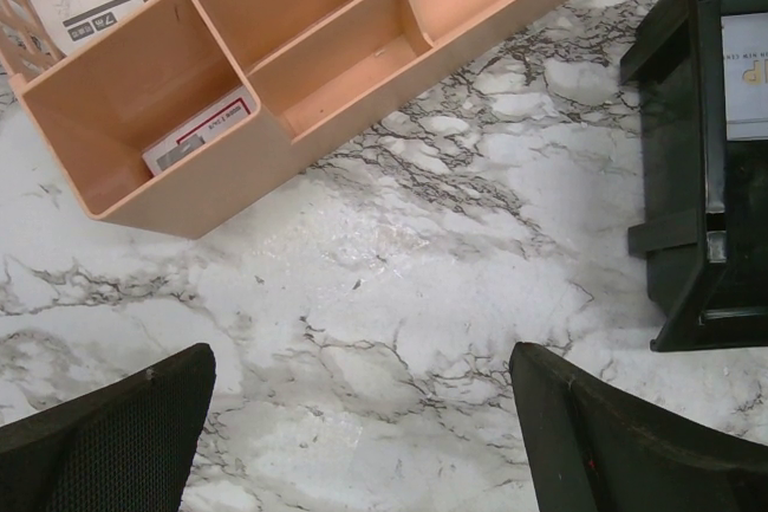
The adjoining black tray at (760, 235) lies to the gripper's right.
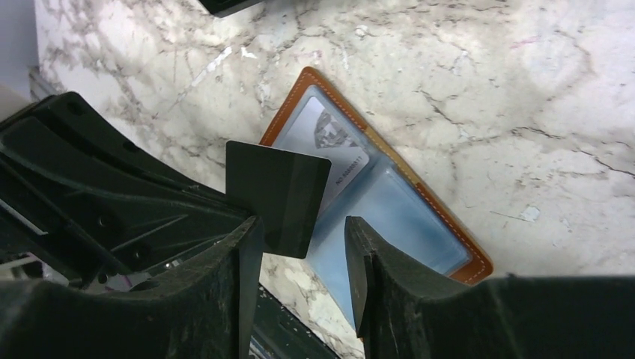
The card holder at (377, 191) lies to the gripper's right.
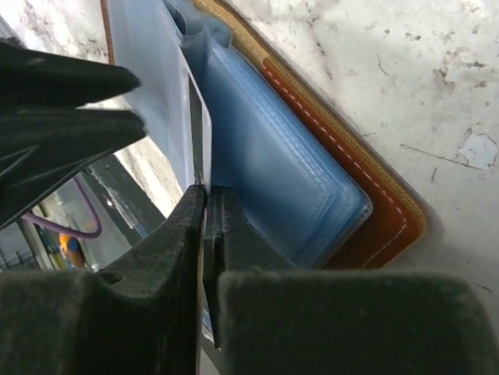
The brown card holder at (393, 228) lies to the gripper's right.
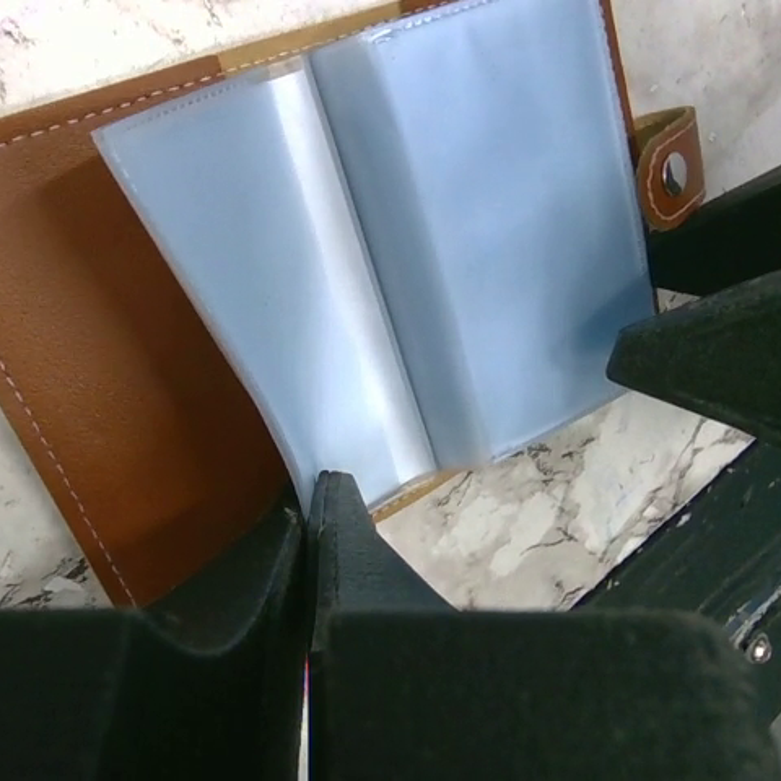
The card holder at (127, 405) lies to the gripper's left.
